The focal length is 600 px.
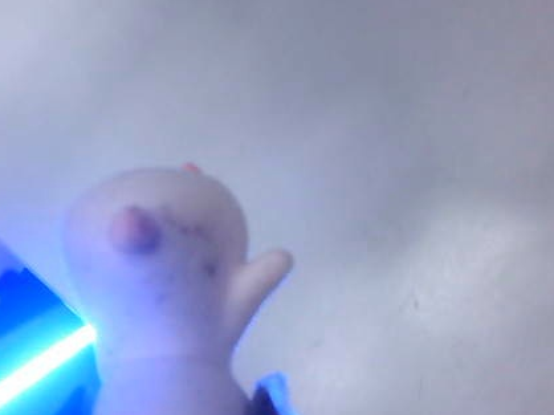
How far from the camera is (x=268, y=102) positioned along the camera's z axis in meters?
0.187

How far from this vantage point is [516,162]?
7.05 inches

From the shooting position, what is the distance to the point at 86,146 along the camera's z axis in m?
0.201

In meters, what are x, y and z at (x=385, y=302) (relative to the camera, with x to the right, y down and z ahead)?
(0.033, 0.030, 0.194)

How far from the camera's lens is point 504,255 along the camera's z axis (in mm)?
185

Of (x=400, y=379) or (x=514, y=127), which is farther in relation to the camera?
(x=400, y=379)

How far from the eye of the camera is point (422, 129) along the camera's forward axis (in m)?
0.181

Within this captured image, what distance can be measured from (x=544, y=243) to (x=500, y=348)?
0.113 ft

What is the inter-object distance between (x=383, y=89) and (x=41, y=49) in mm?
114

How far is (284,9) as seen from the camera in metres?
0.180

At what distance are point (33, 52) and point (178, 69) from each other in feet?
0.171

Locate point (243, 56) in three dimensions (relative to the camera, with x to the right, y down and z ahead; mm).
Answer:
(-10, -47, 185)

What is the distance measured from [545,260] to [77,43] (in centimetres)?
16.0

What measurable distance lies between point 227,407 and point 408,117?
0.117 meters

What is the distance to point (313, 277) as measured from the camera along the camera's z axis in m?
0.197

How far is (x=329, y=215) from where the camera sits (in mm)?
191

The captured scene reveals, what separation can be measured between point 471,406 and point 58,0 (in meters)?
0.184

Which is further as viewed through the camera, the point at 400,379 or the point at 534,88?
the point at 400,379

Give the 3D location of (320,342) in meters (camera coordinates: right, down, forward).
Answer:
(0.014, 0.044, 0.201)

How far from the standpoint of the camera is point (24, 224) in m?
0.212

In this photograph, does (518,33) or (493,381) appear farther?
(493,381)
